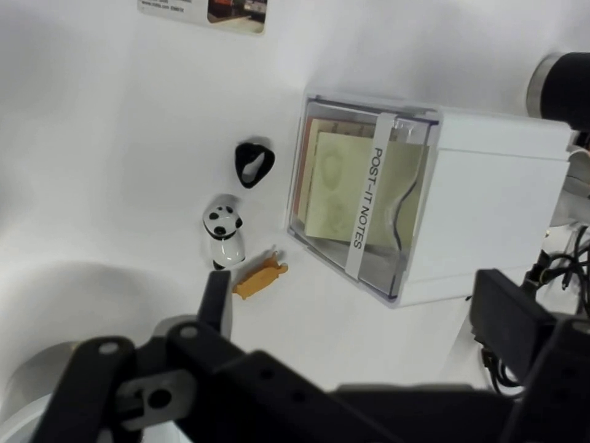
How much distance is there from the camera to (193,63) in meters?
0.29

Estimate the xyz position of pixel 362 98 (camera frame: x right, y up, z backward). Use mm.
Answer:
(44, 80, -298)

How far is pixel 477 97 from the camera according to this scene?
16.77 inches

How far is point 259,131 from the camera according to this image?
0.33 meters

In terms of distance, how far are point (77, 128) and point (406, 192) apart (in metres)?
0.20

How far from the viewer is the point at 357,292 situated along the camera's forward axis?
17.24 inches

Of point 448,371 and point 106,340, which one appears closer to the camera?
point 106,340

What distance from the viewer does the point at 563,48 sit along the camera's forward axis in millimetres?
464

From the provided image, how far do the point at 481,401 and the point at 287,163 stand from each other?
271mm

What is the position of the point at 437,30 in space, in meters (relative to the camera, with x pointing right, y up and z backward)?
(0.116, 0.156, -0.377)

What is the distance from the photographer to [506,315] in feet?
0.47

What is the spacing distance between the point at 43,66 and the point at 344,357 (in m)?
0.37

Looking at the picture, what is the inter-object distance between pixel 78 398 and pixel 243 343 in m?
0.31

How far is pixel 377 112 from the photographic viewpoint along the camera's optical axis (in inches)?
10.23

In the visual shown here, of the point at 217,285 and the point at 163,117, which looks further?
the point at 163,117

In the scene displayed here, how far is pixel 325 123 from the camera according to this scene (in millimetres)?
307

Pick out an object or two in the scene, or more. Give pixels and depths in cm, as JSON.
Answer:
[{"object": "dispenser", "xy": [426, 203], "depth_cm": 23.6}]

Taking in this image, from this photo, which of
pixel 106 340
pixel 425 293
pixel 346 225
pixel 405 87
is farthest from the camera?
pixel 405 87
